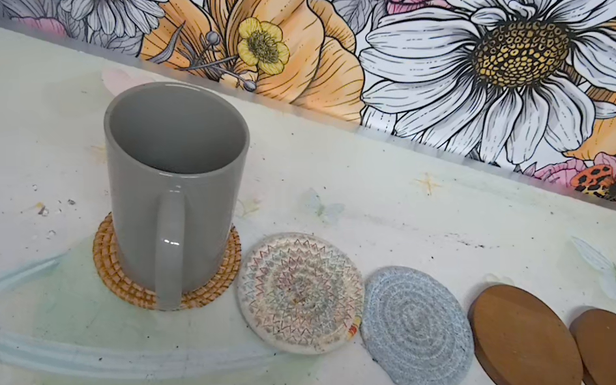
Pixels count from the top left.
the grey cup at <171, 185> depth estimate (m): 0.243
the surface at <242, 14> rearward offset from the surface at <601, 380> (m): 0.129
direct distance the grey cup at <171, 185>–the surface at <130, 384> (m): 0.129
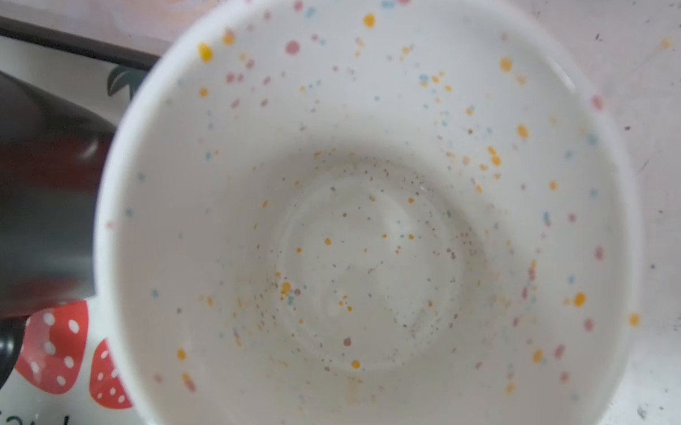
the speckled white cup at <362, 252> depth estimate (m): 0.139
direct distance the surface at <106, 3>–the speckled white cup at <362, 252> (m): 0.157
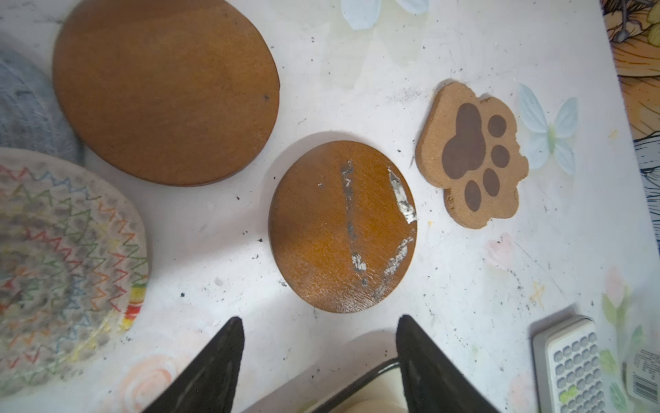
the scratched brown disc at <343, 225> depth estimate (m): 0.157
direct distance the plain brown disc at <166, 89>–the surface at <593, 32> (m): 0.474
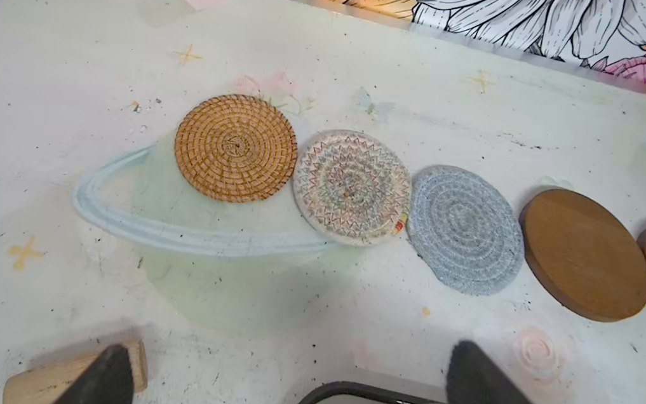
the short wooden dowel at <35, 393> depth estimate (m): 0.246
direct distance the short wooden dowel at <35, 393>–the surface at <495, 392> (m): 0.258
